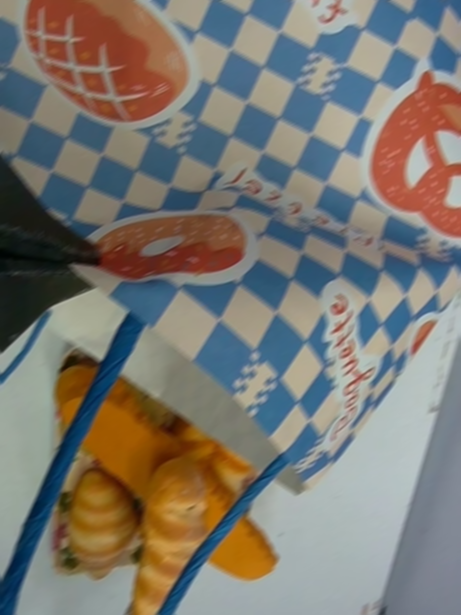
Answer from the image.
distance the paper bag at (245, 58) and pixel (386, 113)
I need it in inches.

2.0

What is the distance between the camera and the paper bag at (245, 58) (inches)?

7.0

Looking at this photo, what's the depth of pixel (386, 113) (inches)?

7.3

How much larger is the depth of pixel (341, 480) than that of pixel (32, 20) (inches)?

19.6

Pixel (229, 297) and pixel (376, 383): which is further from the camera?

pixel (376, 383)

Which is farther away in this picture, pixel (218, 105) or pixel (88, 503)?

pixel (88, 503)

